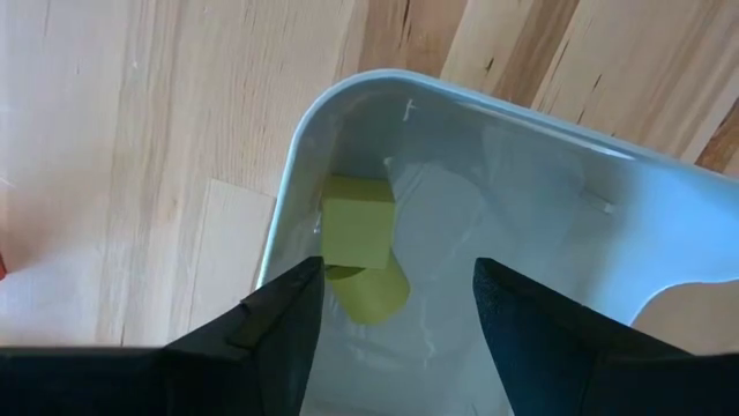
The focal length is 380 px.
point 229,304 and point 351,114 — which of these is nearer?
point 351,114

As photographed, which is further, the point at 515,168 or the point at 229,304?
the point at 229,304

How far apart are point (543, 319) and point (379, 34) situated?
5.10 inches

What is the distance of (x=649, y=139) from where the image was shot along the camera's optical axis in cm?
16.3

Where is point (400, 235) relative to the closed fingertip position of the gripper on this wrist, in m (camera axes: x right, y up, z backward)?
(0.004, 0.007, -0.074)

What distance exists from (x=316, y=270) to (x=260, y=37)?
112 mm

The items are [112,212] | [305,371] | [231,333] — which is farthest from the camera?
[112,212]

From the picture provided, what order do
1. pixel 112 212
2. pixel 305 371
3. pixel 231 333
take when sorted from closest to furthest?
pixel 231 333
pixel 305 371
pixel 112 212

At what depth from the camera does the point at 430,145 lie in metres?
0.17

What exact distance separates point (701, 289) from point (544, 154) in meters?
0.11

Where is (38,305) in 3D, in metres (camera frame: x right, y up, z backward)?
(-0.180, -0.051, -0.200)

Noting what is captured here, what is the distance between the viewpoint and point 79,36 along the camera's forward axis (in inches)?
6.13

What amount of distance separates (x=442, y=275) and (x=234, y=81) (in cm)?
13.4

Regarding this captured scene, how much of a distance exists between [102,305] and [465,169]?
0.20 metres

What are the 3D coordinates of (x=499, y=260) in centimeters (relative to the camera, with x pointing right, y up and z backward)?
(6.4, -2.5, -18.9)

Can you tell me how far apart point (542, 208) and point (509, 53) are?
0.238 feet

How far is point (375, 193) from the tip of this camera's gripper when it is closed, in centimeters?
5.3

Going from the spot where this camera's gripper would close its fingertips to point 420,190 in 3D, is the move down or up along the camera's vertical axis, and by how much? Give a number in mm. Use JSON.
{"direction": "up", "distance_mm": 29}

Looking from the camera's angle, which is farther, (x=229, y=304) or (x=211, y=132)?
(x=229, y=304)

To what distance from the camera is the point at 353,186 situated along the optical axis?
16.0cm

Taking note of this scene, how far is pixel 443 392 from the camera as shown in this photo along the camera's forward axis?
0.712 feet

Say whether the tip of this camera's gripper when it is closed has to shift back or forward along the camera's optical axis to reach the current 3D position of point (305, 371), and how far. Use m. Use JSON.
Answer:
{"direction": "back", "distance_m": 0.023}

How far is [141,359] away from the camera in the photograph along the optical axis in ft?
0.11

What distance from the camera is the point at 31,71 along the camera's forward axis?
0.16 metres

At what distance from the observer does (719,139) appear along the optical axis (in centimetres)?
16.1

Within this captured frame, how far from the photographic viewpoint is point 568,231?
18.3 centimetres

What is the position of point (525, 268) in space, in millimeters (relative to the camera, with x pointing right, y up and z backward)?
(78, -29, -190)
